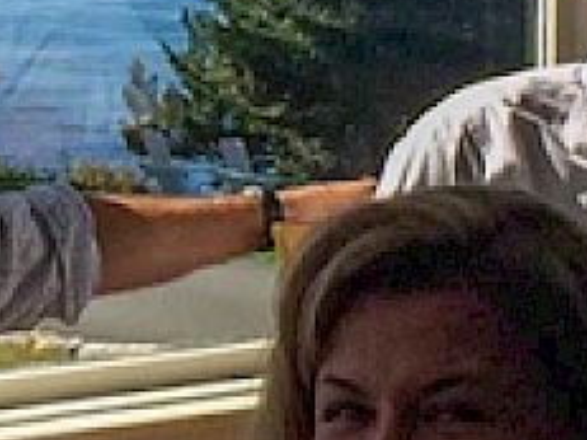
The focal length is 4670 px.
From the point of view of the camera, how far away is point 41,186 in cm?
495

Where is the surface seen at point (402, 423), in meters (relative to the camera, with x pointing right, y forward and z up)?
(0.05, 2.23, -0.10)

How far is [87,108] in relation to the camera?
5079mm

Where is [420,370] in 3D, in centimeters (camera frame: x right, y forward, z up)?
(6, 223, -7)

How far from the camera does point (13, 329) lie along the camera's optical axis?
4.59 meters

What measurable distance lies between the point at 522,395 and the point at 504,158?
2.63m

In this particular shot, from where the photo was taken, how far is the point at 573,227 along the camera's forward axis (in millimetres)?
2275

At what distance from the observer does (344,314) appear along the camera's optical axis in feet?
7.42

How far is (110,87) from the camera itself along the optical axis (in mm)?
5107

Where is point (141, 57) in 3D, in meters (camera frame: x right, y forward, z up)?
(-0.17, 5.14, 0.18)

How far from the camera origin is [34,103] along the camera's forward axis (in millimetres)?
5027

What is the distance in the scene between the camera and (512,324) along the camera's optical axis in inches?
87.1

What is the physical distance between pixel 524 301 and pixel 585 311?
30mm

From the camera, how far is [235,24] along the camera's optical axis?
5.21 m
